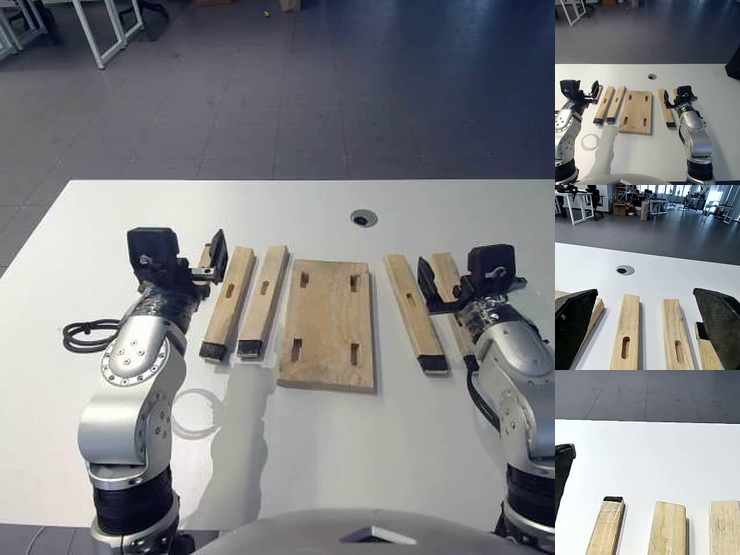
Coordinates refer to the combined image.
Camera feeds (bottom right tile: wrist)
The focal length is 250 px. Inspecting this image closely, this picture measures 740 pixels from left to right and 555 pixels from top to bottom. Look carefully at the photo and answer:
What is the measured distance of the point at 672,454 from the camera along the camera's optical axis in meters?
0.406

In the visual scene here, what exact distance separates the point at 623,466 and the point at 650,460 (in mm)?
42

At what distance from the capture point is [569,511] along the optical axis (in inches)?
12.28

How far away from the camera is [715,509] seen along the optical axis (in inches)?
11.15

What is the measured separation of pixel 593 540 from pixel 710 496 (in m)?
0.154

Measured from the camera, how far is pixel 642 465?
38.3cm

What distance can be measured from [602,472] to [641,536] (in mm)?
122

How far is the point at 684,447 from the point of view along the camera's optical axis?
42.4cm

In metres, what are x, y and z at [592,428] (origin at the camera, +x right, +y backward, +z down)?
(-0.099, -0.470, -0.062)

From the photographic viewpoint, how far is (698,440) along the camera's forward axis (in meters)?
0.442

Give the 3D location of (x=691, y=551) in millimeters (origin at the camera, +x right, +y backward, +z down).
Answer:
(45, -266, 90)

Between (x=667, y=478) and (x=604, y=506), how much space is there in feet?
0.329

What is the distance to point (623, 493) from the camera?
33.6 cm

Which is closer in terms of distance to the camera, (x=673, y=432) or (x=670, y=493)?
(x=670, y=493)

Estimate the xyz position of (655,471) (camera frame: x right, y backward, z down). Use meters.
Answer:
(0.013, -0.372, 0.013)

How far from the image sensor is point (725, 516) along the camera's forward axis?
0.274 metres

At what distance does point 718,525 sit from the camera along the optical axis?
0.871ft

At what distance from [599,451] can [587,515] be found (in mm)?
132

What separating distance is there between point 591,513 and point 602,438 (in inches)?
6.61
